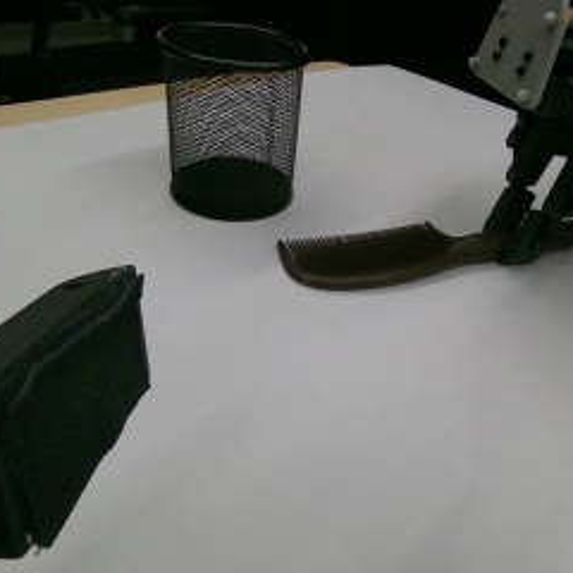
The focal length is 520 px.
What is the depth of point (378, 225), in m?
0.357
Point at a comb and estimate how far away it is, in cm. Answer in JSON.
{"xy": [387, 256], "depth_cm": 31.3}
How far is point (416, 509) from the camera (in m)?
0.193
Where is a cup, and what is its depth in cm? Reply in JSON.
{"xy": [232, 63], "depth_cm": 27.0}
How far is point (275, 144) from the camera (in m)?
0.314
